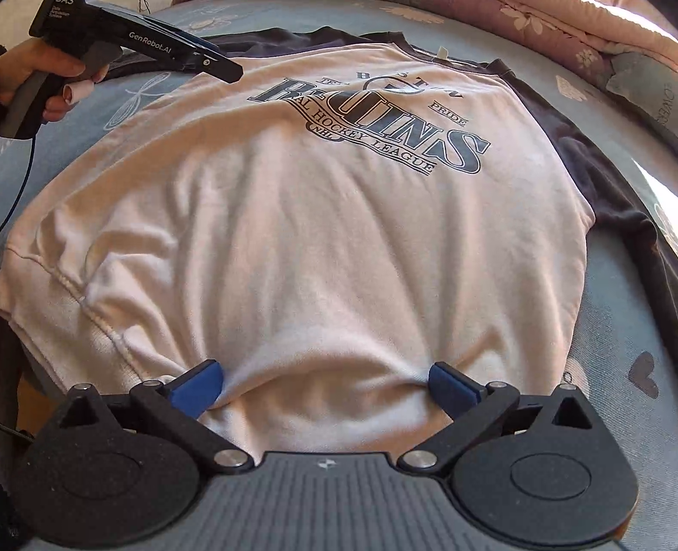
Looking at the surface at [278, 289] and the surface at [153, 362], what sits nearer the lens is the surface at [153, 362].
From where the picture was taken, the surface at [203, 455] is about 0.05 m away.
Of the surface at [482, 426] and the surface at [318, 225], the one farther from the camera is the surface at [318, 225].
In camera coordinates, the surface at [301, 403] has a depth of 0.13 m.
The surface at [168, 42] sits 0.15 m from the camera.
